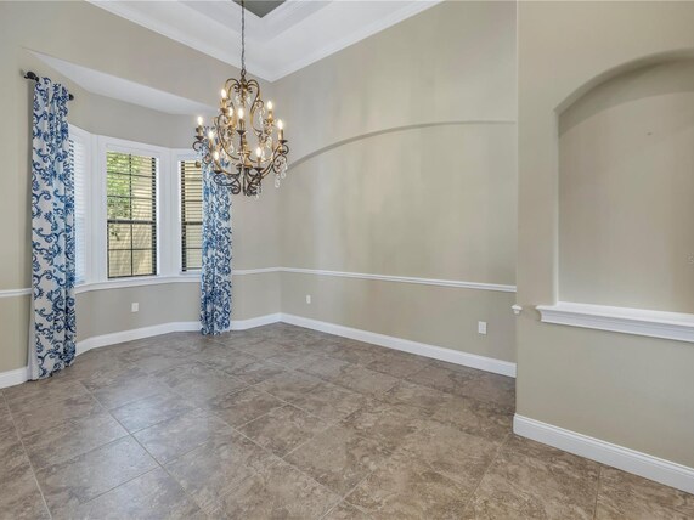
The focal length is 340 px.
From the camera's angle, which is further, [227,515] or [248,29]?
[248,29]

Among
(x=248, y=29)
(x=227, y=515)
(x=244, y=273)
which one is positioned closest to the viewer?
(x=227, y=515)

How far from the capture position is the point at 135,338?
474 centimetres

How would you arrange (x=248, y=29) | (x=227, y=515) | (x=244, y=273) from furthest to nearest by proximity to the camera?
1. (x=244, y=273)
2. (x=248, y=29)
3. (x=227, y=515)

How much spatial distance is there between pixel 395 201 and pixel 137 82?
3.46 m

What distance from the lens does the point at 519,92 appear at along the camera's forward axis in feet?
7.91

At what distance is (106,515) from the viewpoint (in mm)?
1735

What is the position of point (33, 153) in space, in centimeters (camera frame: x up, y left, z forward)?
(108, 318, 339)

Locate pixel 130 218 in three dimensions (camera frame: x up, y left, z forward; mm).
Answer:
(598, 3079, 4781)

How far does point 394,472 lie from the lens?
211 centimetres

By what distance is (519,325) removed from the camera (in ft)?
8.24

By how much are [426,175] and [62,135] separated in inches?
160

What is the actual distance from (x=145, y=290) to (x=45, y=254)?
1.53 m

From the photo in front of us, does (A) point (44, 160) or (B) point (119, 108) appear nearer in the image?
(A) point (44, 160)

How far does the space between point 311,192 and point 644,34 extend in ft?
13.2

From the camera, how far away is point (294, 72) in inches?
207

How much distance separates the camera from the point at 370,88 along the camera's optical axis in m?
4.37

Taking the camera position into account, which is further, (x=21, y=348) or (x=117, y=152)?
(x=117, y=152)

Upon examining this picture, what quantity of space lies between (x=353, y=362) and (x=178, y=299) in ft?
9.79

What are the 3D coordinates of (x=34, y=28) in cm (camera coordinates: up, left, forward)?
(231, 312, 335)

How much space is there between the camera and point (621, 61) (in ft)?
6.79

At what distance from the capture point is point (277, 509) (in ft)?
5.91

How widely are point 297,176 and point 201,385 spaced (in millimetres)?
3435
